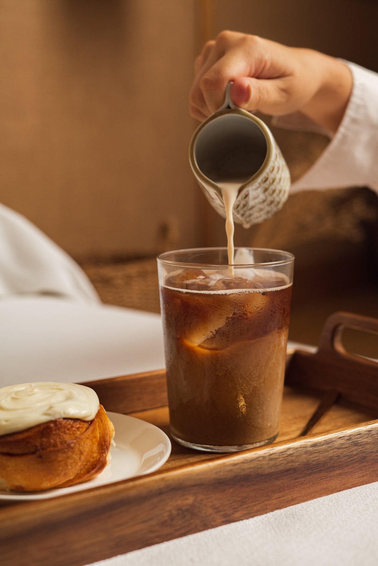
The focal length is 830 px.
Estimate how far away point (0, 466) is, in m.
0.428
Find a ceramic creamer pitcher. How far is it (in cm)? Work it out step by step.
Location: (240, 163)
Edges: (215, 112), (268, 217)
Size in the image = sqrt((268 - 215)^2 + (217 - 112)^2) = 118 px
Physical size: about 7.9 cm
Depth = focal length * physical size / size in the image = 830 * 7.9 / 118 = 55.6 cm
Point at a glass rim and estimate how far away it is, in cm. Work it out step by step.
Location: (223, 265)
Edges: (157, 259), (294, 257)
Size in the image = sqrt((294 - 157)^2 + (259 - 257)^2) = 137 px
Physical size: about 8.4 cm
Depth = focal length * physical size / size in the image = 830 * 8.4 / 137 = 50.9 cm
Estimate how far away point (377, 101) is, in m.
0.734
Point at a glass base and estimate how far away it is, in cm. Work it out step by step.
Location: (223, 447)
Edges: (174, 439), (274, 441)
Size in the image = sqrt((274 - 174)^2 + (441 - 439)^2) = 100 px
Physical size: about 6.1 cm
Depth = focal length * physical size / size in the image = 830 * 6.1 / 100 = 50.6 cm
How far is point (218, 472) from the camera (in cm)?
42.6
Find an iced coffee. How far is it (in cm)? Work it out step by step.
Location: (225, 345)
Edges: (223, 450), (226, 250)
Size in the image = sqrt((226 - 223)^2 + (450 - 250)^2) = 200 px
Physical size: about 12.0 cm
Depth = focal length * physical size / size in the image = 830 * 12.0 / 200 = 49.8 cm
